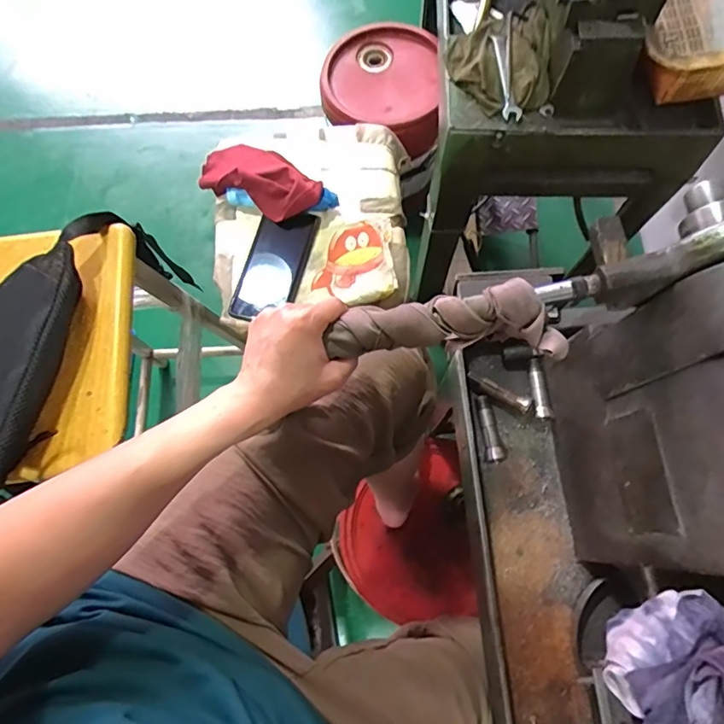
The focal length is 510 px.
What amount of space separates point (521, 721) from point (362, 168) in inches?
26.46

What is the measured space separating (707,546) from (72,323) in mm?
627

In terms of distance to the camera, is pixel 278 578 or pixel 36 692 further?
pixel 278 578

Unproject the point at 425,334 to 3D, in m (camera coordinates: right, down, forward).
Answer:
(0.049, -0.021, 0.394)

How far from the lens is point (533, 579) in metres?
0.54

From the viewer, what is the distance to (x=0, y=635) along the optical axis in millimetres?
279

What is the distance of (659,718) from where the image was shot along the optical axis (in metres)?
0.31

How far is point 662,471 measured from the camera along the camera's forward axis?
0.40 meters

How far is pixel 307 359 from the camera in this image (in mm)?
383

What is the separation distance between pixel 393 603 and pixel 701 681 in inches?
21.73

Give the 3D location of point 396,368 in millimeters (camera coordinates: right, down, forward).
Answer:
(33, 6, 489)

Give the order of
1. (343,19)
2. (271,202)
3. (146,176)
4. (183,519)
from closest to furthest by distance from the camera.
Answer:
(183,519), (271,202), (146,176), (343,19)

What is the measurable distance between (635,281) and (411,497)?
492mm

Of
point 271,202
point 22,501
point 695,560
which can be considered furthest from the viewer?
point 271,202

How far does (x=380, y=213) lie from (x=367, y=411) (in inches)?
12.73

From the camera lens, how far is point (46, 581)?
0.966ft

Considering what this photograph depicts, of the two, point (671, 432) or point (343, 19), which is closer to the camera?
point (671, 432)

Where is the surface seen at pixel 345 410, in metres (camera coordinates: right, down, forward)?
(-0.015, 0.044, 0.467)

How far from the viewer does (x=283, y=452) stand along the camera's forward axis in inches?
17.25

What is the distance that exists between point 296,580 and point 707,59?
729 mm

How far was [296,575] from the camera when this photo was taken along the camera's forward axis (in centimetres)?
45.0

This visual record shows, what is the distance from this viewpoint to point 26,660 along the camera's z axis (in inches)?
12.91

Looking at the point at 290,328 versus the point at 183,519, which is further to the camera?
the point at 183,519
